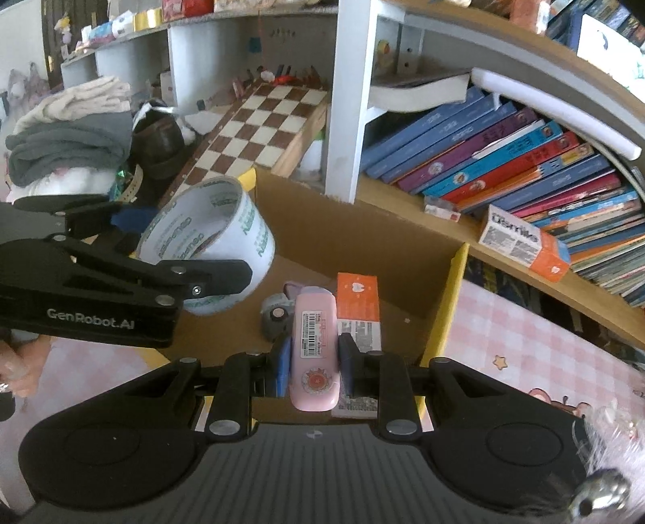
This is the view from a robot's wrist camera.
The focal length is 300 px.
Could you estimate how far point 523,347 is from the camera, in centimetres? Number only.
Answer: 30.2
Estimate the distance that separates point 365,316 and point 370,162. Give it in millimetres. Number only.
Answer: 280
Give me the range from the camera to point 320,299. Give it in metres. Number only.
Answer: 0.132
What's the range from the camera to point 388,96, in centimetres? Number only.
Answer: 32.1
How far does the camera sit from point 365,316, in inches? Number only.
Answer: 10.3
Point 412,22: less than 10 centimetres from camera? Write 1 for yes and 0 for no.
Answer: 0
